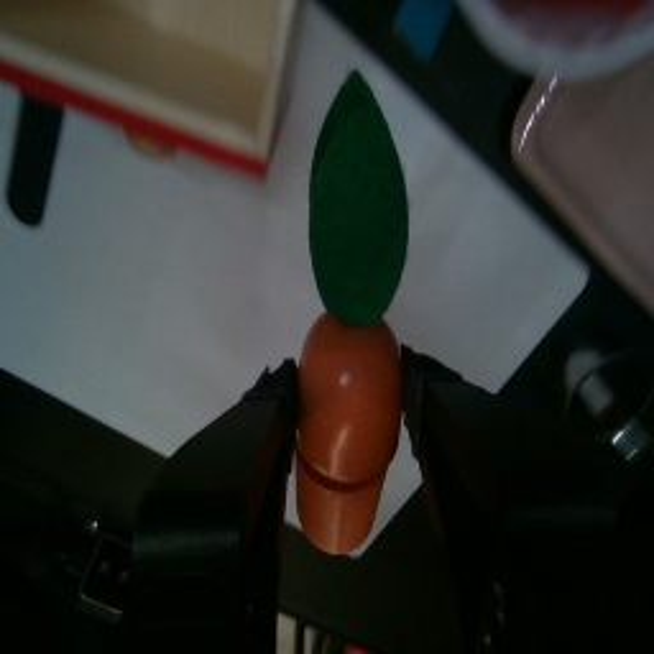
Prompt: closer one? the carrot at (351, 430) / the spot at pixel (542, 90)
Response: I'd say the carrot at (351, 430).

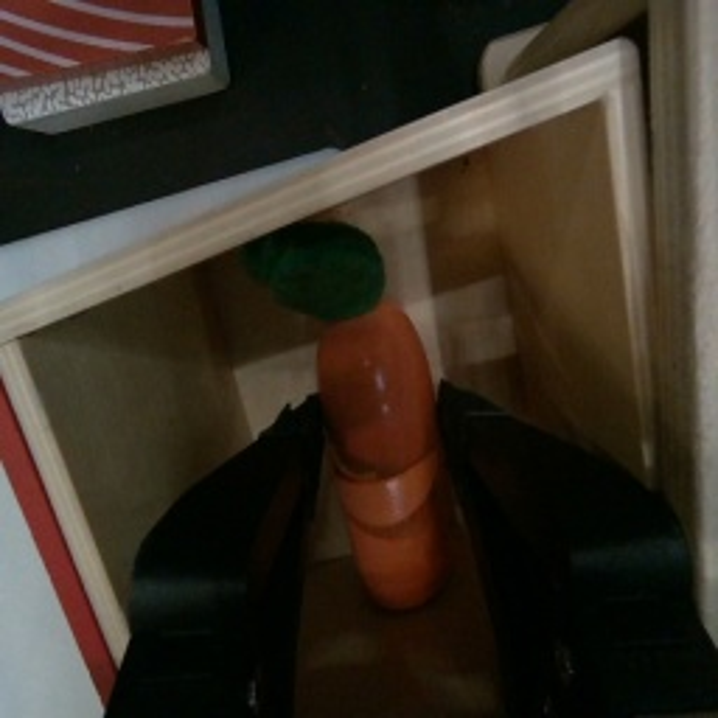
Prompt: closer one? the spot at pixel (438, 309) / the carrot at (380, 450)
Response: I'd say the carrot at (380, 450).

